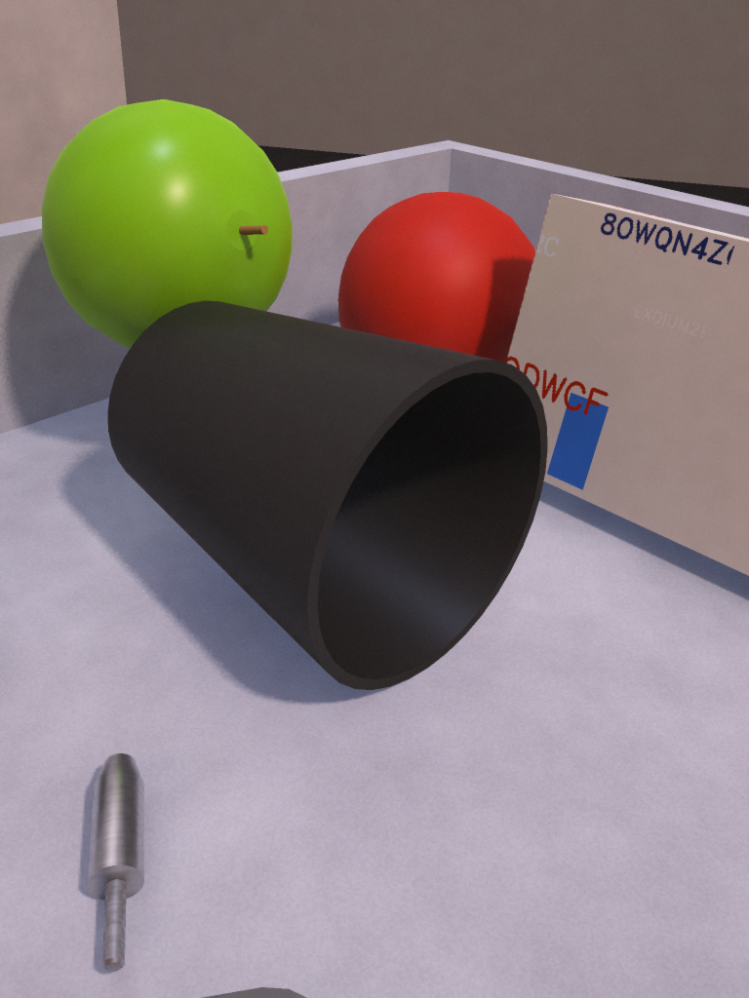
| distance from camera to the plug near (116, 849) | 0.190 meters |
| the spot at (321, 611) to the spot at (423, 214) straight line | 0.163 meters |
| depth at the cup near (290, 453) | 0.209 meters |
